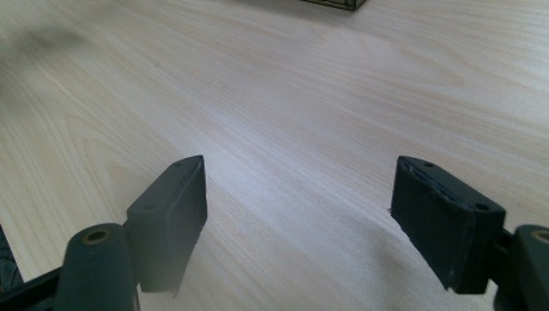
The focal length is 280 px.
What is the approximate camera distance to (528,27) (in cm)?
17.0

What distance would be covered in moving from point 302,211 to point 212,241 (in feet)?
0.157

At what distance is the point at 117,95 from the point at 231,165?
13.0cm

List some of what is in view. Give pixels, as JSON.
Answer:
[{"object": "box", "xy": [330, 3]}]

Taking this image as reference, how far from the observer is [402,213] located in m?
0.093

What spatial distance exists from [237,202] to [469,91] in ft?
0.469

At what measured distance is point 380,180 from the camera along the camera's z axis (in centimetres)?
14.1

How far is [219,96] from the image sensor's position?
19.8cm

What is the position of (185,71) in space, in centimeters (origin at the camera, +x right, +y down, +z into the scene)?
(-6.9, -6.6, 22.1)

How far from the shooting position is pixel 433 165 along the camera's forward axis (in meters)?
0.086

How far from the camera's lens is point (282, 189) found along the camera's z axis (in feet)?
0.491

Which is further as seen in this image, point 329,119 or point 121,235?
point 329,119

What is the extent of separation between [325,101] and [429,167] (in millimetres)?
98

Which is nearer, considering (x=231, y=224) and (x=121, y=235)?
(x=121, y=235)

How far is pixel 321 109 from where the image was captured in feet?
0.566

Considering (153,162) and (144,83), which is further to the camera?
(144,83)

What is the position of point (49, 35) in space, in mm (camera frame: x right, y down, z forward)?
(-250, -133, 311)

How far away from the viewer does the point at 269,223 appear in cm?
14.2
